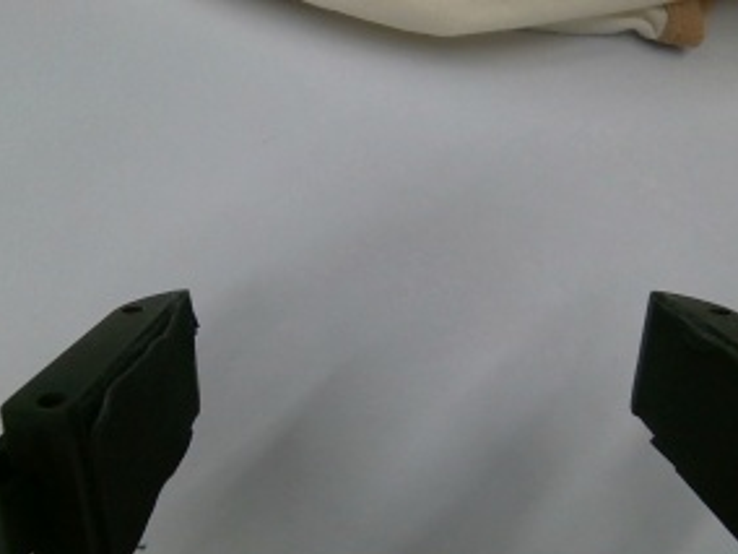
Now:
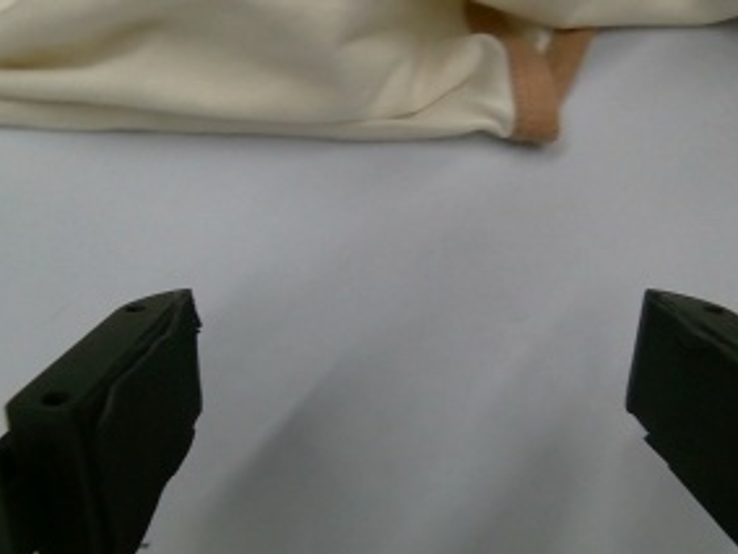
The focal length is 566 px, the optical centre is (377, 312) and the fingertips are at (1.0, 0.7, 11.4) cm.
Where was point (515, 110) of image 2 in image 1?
[667, 15]
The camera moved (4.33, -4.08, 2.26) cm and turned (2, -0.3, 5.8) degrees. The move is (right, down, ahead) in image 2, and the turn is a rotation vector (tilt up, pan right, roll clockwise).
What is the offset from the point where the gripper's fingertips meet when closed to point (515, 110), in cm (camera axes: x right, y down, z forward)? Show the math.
In image 1: (667, 15)
Lens distortion: small
Corrected for the turn = (667, 15) rotated by (-2, 0.3, -5.8) degrees = (635, 12)
Parallax in x = 635 - 515 = 120 px
Pixels from centre = 635 - 377 = 258 px
Depth = (focal length × move right - pixels from centre × move ahead) / parallax = (566 × 4.33 - 258 × 2.26) / 120 = (2450.78 - 583.08) / 120 = 1867.7 / 120 = 15.6 cm
Right of the camera = (x - centre x) × depth / focal length = (515 - 377) × 15.6 / 566 = 3.8 cm
Down from the camera = (y - centre y) × depth / focal length = (110 - 312) × 15.6 / 566 = -5.6 cm
Offset = (right, down, depth) - fingertips = (3.8, -5.6, 15.6) - (1.0, 0.7, 11.4) = (2.8, -6.3, 4.2) cm
Between the fingers? no
